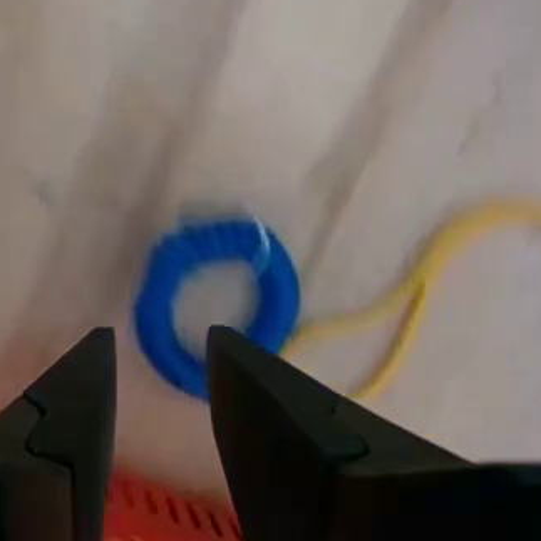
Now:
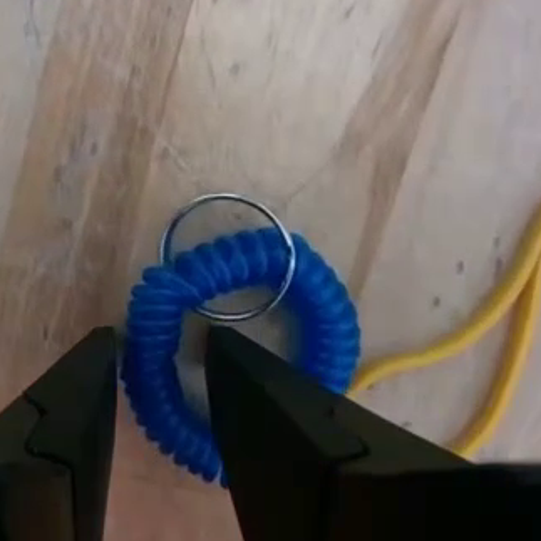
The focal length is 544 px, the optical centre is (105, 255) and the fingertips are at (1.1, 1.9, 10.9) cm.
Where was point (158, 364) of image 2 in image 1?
[160, 306]
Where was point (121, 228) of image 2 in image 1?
[151, 209]
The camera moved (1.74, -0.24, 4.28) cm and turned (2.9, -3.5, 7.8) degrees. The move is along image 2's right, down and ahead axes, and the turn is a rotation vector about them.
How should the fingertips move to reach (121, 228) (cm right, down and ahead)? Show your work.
Match in image 1: (151, 209)
Lens distortion: small
Corrected for the turn = (151, 209) rotated by (-2.9, 3.5, -7.8) degrees = (180, 228)
Disparity in x = 180 - 121 = 59 px
Pixels from centre = 180 - 105 = 75 px
Depth = (focal length × move right - pixels from centre × move ahead) / disparity = (544 × 1.74 - 75 × 4.28) / 59 = (946.56 - 321) / 59 = 625.56 / 59 = 10.6 cm
Right of the camera = (x - centre x) × depth / focal length = (121 - 105) × 10.6 / 544 = 0.3 cm
Down from the camera = (y - centre y) × depth / focal length = (228 - 255) × 10.6 / 544 = -0.5 cm
From the fingertips = (right, down, depth) - fingertips = (0.3, -0.5, 10.6) - (1.1, 1.9, 10.9) = (-0.8, -2.4, -0.3) cm
Is that point where the fingertips would close? no
